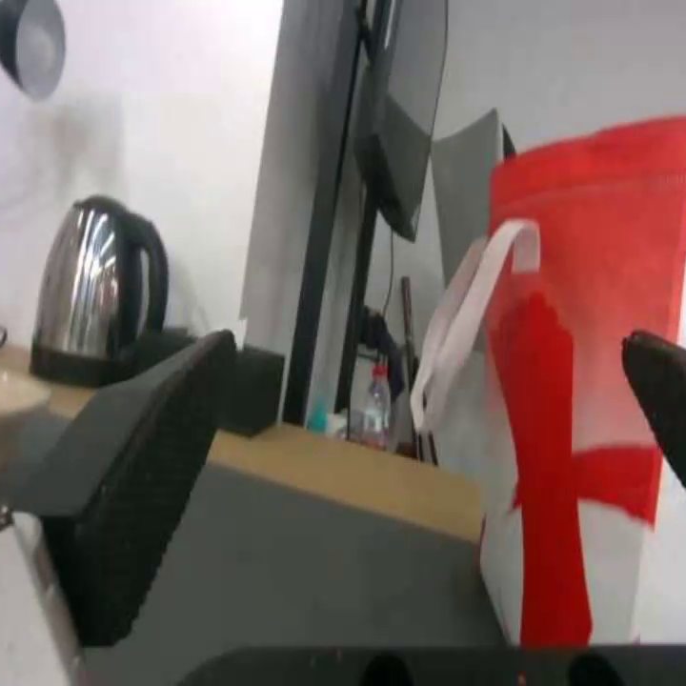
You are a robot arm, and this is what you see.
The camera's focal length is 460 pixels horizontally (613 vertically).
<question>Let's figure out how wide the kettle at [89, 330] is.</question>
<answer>20.3 centimetres</answer>
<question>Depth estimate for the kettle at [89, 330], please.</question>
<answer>77.1 centimetres</answer>
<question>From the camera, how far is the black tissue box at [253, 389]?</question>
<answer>75.1 centimetres</answer>
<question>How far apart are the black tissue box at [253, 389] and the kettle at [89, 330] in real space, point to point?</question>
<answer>29.3 centimetres</answer>
